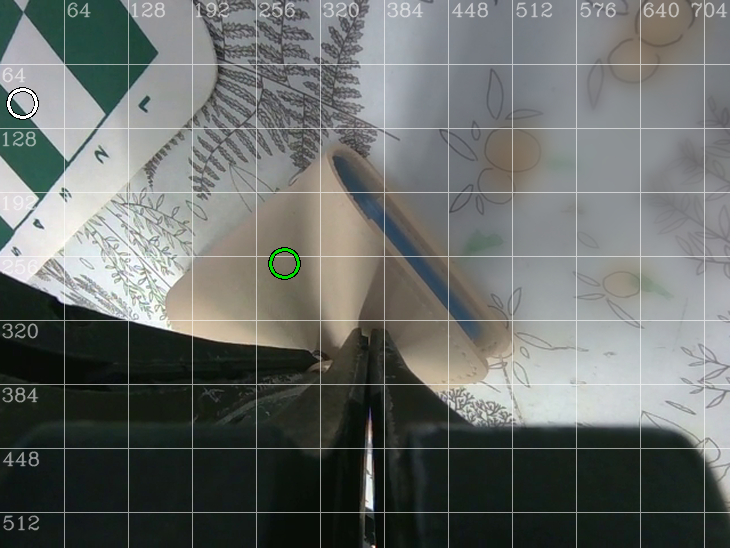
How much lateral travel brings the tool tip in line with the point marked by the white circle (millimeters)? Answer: Something like 126 millimeters left.
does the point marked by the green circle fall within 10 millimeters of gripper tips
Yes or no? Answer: No
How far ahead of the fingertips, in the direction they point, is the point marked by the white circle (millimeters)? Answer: About 80 millimeters.
